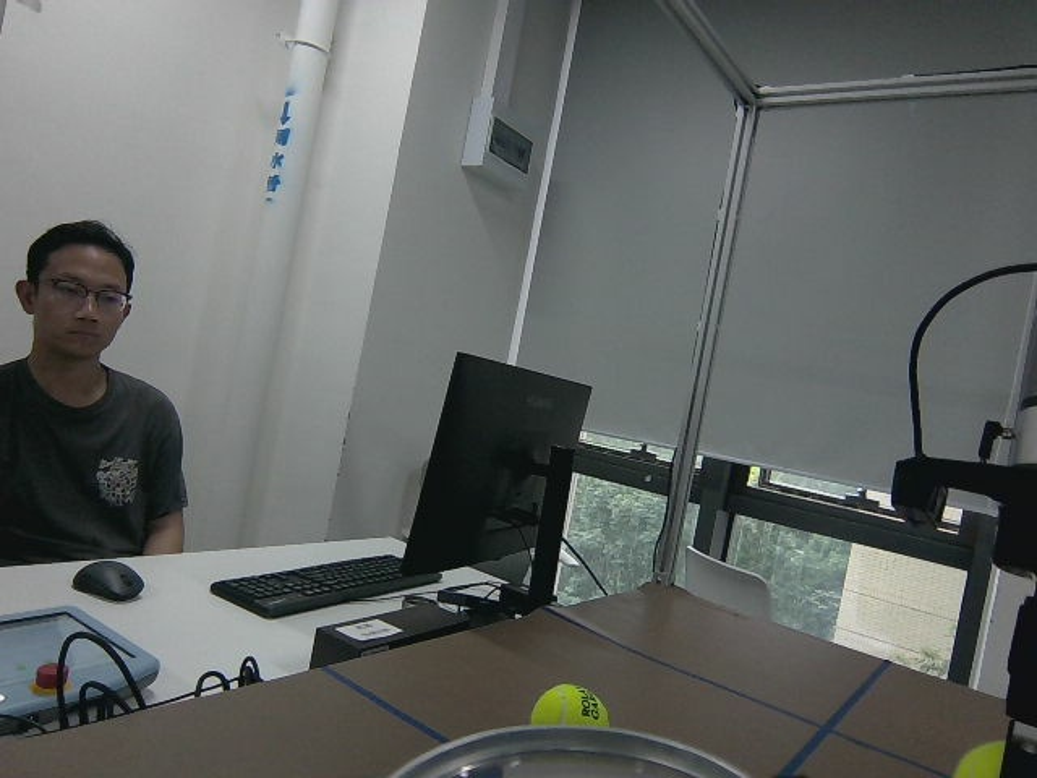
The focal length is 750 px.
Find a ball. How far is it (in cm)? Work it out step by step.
Pixel: (567, 704)
Edges: (535, 704), (605, 706)
Apparent size = √((605 − 535)² + (706 − 704)²) = 70 px
Physical size ≈ 6.2 cm
Distance = focal length × physical size ÷ apparent size = 750 × 6.2 ÷ 70 = 66.4 cm
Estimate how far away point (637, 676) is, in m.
0.902
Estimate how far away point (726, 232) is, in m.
1.414
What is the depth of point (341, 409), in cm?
236.7
